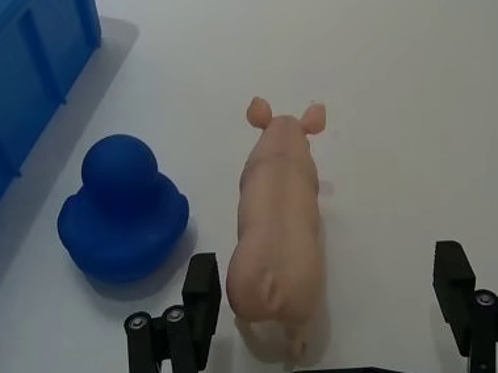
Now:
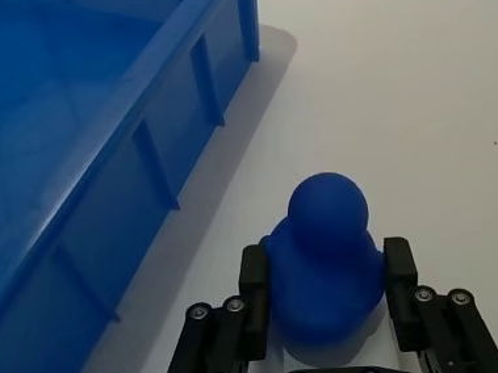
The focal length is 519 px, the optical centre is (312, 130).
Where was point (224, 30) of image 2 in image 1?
[56, 14]
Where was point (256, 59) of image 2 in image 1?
[98, 46]
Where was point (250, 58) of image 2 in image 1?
[91, 45]
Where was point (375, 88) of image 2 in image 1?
[209, 64]
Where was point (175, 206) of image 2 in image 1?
[17, 174]
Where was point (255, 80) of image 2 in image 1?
[97, 65]
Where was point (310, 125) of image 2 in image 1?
[149, 98]
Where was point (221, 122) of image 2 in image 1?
[63, 101]
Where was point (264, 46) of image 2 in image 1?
[107, 35]
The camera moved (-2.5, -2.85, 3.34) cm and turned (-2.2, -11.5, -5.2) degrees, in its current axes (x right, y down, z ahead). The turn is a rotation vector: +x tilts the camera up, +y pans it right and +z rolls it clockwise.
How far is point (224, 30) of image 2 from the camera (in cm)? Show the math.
Same point in image 1: (56, 14)
Lens distortion: small
With the camera's turn undone = (56, 14) rotated by (2.2, 11.5, 5.2) degrees = (185, -15)
Disparity in y = -15 - 30 = -45 px
Pixels from centre = -15 - 130 = -145 px
Depth = (focal length × move down - pixels from centre × move ahead) / disparity = (519 × (-2.85) - (-145) × 3.34) / (-45) = (-1479.15 - (-484.3)) / (-45) = -994.85 / (-45) = 22.1 cm
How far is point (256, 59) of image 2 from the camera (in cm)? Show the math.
Same point in image 1: (98, 46)
Lens distortion: small
With the camera's turn undone = (98, 46) rotated by (2.2, 11.5, 5.2) degrees = (220, 17)
Disparity in y = 17 - 59 = -42 px
Pixels from centre = 17 - 130 = -113 px
Depth = (focal length × move down - pixels from centre × move ahead) / disparity = (519 × (-2.85) - (-113) × 3.34) / (-42) = (-1479.15 - (-377.42)) / (-42) = -1101.73 / (-42) = 26.2 cm
